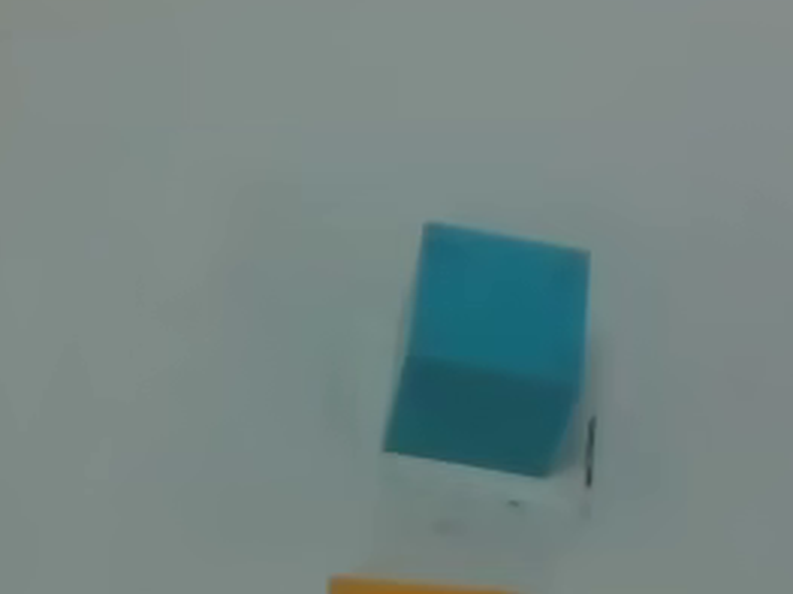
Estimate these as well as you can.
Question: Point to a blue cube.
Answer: column 496, row 351

